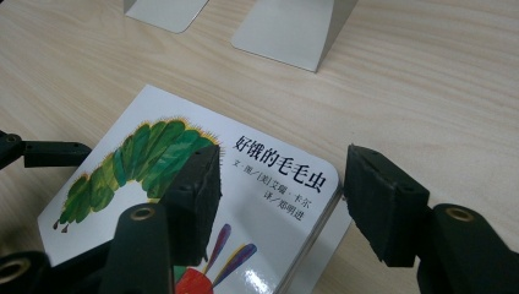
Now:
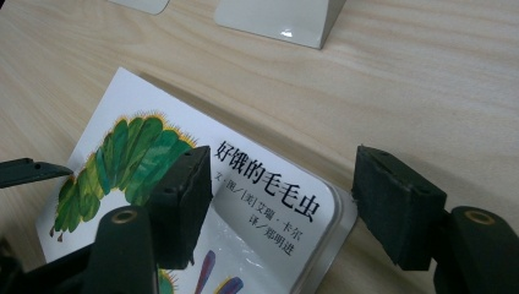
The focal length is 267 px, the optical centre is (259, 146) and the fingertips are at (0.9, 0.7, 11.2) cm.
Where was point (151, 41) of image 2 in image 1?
[172, 53]
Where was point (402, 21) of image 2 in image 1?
[370, 60]
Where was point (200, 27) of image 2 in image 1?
[218, 47]
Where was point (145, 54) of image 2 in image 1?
[165, 62]
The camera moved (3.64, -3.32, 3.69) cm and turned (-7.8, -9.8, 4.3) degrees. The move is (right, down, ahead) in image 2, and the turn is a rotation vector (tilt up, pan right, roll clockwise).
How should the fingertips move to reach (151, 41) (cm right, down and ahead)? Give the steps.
Same point in image 1: (172, 53)
Lens distortion: small
With the camera's turn undone = (172, 53) rotated by (7.8, 9.8, -4.3) degrees = (209, 20)
Shift in x = 209 − 151 = 58 px
Pixels from centre = 209 − 259 = -50 px
Depth = (focal length × move right − pixels from centre × move ahead) / shift = (267 × 3.64 − (-50) × 3.69) / 58 = (971.88 − (-184.5)) / 58 = 1156.38 / 58 = 19.9 cm
Right of the camera = (x − centre x) × depth / focal length = (151 − 259) × 19.9 / 267 = -8.0 cm
Down from the camera = (y − centre y) × depth / focal length = (41 − 146) × 19.9 / 267 = -7.8 cm
Offset = (right, down, depth) − fingertips = (-8.0, -7.8, 19.9) − (0.9, 0.7, 11.2) = (-8.9, -8.5, 8.7) cm
Would closing now pinch that exact spot? no
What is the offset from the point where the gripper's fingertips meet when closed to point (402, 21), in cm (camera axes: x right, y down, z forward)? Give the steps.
Same point in image 1: (370, 60)
Lens distortion: small
With the camera's turn undone = (370, 60) rotated by (7.8, 9.8, -4.3) degrees = (428, -4)
Shift in x = 428 − 402 = 26 px
Pixels from centre = 428 − 259 = 169 px
Depth = (focal length × move right − pixels from centre × move ahead) / shift = (267 × 3.64 − 169 × 3.69) / 26 = (971.88 − 623.61) / 26 = 348.27 / 26 = 13.4 cm
Right of the camera ≈ 7.3 cm
Down from the camera ≈ -6.4 cm
Offset = (right, down, depth) − fingertips = (7.3, -6.4, 13.4) − (0.9, 0.7, 11.2) = (6.4, -7.1, 2.2) cm
Would closing now pinch that exact spot? no
